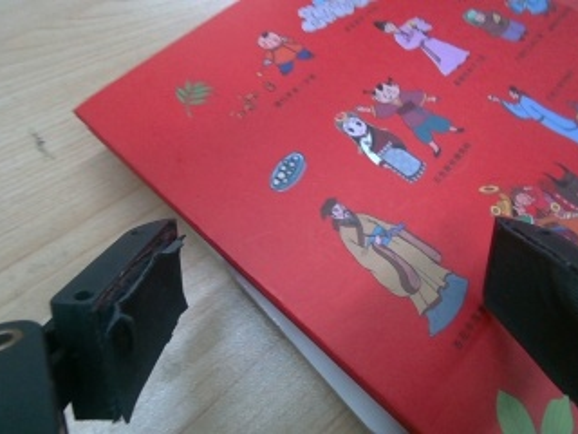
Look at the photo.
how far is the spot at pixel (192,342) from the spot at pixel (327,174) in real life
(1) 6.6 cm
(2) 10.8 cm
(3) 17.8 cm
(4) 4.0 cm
(1)
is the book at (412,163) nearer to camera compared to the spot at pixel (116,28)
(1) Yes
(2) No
(1)
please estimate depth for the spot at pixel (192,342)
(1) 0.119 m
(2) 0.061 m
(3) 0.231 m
(1)
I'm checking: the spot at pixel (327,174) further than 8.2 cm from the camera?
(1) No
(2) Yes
(2)
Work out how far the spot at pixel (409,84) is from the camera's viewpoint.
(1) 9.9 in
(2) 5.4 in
(2)
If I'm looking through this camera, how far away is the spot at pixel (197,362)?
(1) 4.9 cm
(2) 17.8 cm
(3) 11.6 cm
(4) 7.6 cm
(3)
